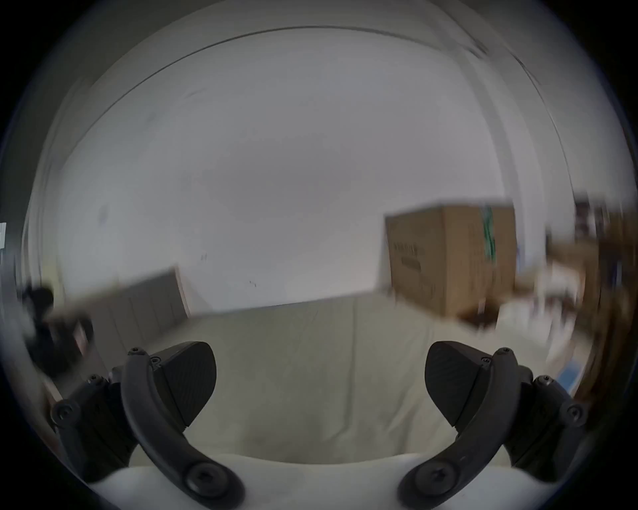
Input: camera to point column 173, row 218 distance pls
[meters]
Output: 1.126 m.
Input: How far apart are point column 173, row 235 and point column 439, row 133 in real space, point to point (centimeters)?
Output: 221.7 cm.
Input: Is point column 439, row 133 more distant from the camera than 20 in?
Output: Yes.
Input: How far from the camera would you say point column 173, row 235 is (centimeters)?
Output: 113.9 cm.
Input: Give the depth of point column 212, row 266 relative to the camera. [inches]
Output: 46.3 in.
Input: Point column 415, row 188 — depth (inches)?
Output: 45.7 in.
